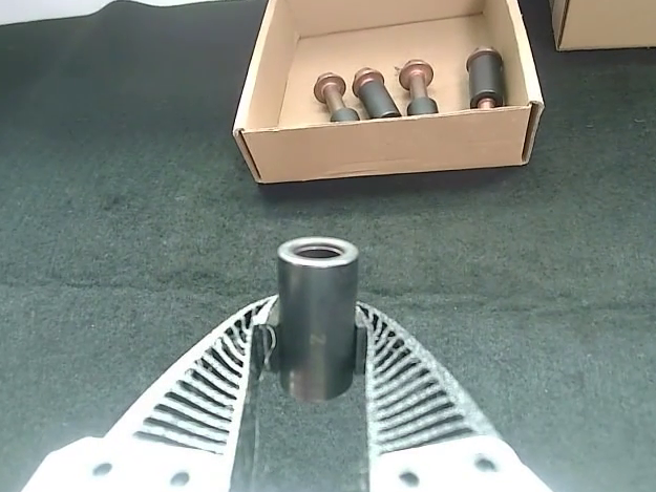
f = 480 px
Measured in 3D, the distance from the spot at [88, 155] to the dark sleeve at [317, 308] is 0.276 m.
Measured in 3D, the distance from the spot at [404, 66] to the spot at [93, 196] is 0.208 m.
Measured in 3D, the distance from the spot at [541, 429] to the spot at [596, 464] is 0.020 m.
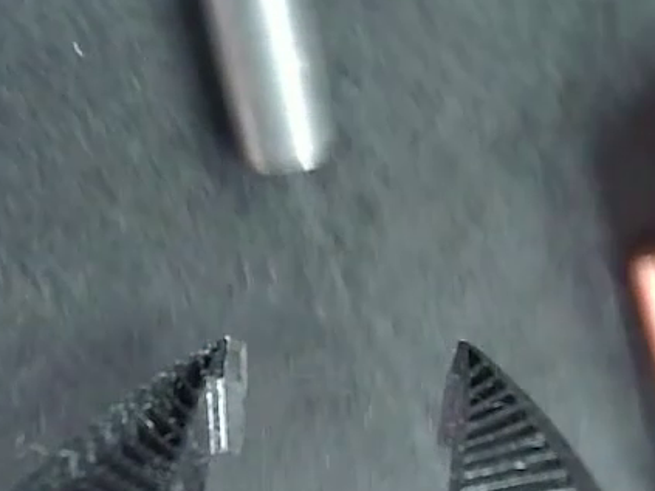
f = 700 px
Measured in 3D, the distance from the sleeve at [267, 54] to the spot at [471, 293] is 0.071 m.
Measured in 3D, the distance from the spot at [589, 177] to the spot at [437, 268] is 0.037 m.
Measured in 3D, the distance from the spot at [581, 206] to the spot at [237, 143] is 0.075 m.
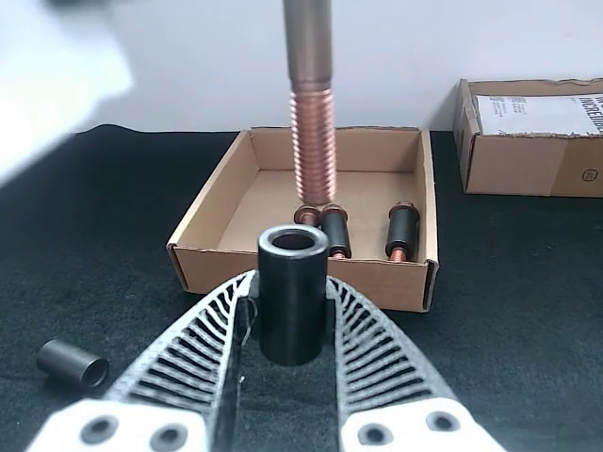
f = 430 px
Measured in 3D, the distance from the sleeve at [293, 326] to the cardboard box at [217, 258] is 0.135 m.
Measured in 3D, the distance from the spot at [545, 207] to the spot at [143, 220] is 0.301 m.
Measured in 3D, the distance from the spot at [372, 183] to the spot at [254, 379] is 0.186 m.
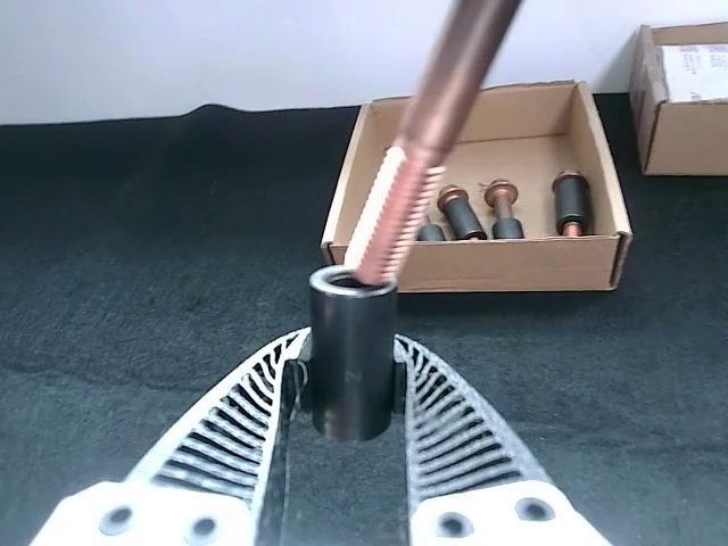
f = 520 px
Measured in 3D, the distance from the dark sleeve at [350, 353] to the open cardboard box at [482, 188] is 0.254 m.
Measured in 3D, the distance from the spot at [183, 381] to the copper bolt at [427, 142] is 0.230 m.
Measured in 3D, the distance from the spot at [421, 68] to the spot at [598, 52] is 0.131 m.
